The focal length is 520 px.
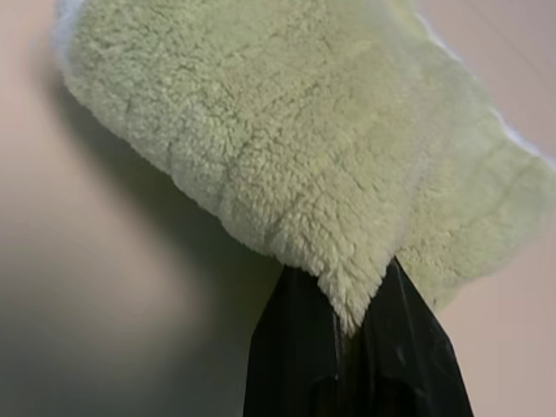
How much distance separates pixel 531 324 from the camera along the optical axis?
222 mm

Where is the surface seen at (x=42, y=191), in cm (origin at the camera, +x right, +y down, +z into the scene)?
(-5.7, -0.4, 12.6)

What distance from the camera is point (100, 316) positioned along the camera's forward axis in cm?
12.2

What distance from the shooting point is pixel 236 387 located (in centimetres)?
13.8

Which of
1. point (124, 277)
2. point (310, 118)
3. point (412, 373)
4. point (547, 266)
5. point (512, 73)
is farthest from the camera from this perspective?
point (512, 73)

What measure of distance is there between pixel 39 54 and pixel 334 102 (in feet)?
0.29

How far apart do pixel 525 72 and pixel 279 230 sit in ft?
1.06

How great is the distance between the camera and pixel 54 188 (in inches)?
5.02

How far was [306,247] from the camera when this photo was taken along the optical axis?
9.1 cm

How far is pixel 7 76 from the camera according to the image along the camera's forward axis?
0.13 metres

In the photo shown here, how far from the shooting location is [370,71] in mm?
107

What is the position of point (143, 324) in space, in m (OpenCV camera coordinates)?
(-0.033, 0.029, 0.127)

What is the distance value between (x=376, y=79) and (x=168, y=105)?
0.04m

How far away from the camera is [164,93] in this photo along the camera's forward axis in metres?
0.10

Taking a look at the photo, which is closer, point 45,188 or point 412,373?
point 412,373

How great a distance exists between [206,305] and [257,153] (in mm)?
60

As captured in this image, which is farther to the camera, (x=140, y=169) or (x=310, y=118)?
(x=140, y=169)

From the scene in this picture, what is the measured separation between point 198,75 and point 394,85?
0.04m

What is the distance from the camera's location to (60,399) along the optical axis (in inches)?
4.42

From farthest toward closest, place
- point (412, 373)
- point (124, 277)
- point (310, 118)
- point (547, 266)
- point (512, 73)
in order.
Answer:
point (512, 73) → point (547, 266) → point (124, 277) → point (310, 118) → point (412, 373)

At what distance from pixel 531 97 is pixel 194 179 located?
0.31 m

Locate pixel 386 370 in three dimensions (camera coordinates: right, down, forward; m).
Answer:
(0.016, 0.023, 0.074)

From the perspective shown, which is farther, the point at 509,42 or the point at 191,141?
the point at 509,42
